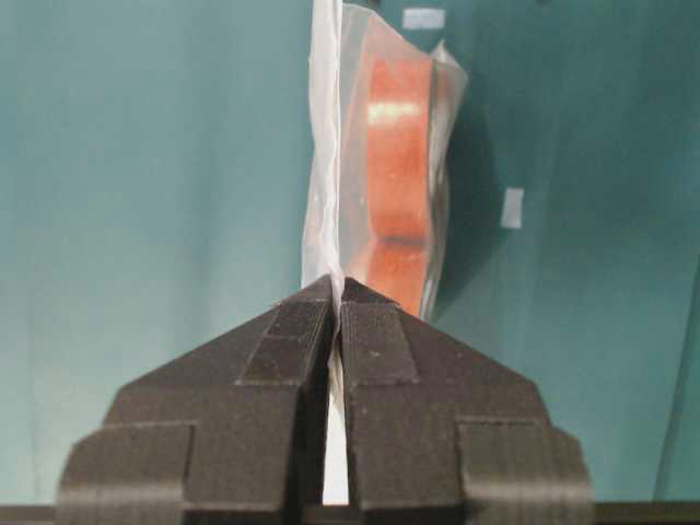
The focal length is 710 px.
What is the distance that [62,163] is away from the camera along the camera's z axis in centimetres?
35.5

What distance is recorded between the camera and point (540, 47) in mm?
312

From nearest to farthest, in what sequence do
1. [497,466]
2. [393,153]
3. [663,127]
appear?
[497,466] < [393,153] < [663,127]

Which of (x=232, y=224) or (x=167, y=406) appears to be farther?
(x=232, y=224)

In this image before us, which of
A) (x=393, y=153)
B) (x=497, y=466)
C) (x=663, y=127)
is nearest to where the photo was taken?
(x=497, y=466)

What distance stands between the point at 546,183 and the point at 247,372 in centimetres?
25.8

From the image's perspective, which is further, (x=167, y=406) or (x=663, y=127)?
(x=663, y=127)

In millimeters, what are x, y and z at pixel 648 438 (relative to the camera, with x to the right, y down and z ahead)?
(148, 81, 347)

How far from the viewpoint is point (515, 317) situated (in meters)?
0.342

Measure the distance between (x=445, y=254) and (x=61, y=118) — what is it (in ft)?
0.653

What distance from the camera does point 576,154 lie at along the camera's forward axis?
32.0 centimetres

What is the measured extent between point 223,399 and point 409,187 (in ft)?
0.501

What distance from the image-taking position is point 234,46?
329mm

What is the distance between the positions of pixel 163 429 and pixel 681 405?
0.321 m

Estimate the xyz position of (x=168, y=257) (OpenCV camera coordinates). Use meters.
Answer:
(-0.089, -0.008, 0.359)

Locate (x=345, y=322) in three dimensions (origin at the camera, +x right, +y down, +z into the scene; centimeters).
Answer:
(0.0, 0.9, 12.5)

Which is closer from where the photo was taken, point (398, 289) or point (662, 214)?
point (398, 289)

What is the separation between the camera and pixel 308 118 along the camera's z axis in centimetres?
33.1

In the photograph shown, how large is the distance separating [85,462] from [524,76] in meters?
0.282

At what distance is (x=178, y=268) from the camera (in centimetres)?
35.9

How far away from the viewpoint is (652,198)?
32.0 cm

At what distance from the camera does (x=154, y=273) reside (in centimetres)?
36.2

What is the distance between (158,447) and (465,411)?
0.035m
